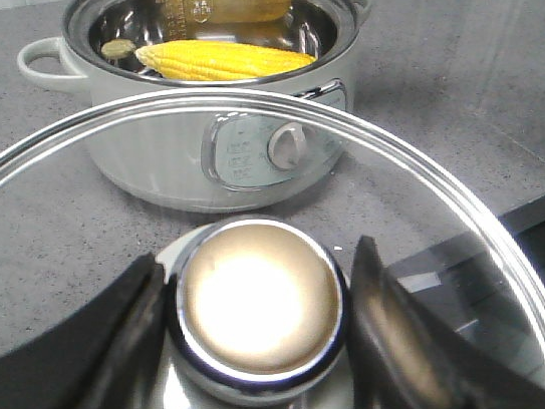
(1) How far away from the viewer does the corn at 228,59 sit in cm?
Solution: 43.4 cm
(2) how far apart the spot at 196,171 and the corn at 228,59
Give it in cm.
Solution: 13.2 cm
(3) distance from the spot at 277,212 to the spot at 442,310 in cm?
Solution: 15.0 cm
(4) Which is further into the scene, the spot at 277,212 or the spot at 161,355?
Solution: The spot at 277,212
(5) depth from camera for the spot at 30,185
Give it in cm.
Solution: 43.9 cm
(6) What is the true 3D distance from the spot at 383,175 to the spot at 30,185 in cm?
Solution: 32.1 cm
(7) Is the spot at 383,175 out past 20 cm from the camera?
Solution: Yes
